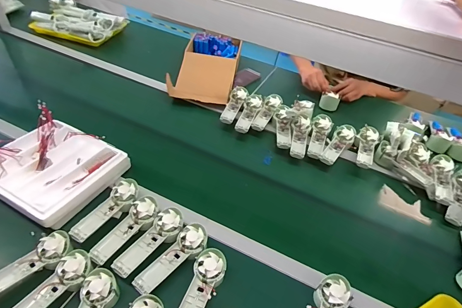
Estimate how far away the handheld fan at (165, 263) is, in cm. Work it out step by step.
Edge pixels: (204, 228), (139, 293)
Physical size: about 18.7 cm
Size in pixels = sqrt((204 - 139)^2 + (293 - 228)^2) = 92 px
Focal length: about 300 px
Depth = focal length * physical size / size in pixels = 300 * 18.7 / 92 = 61.0 cm
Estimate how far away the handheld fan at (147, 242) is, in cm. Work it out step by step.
Edge pixels: (180, 212), (119, 276)
Physical size: about 18.5 cm
Size in pixels = sqrt((180 - 119)^2 + (276 - 212)^2) = 88 px
Depth = focal length * physical size / size in pixels = 300 * 18.5 / 88 = 63.1 cm
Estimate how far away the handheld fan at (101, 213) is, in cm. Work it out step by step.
Edge pixels: (136, 182), (76, 242)
Physical size: about 19.0 cm
Size in pixels = sqrt((136 - 76)^2 + (242 - 182)^2) = 85 px
Depth = focal length * physical size / size in pixels = 300 * 19.0 / 85 = 67.1 cm
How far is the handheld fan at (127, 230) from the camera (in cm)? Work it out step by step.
Edge pixels: (154, 198), (95, 263)
Physical size: about 18.7 cm
Size in pixels = sqrt((154 - 95)^2 + (263 - 198)^2) = 88 px
Depth = focal length * physical size / size in pixels = 300 * 18.7 / 88 = 63.8 cm
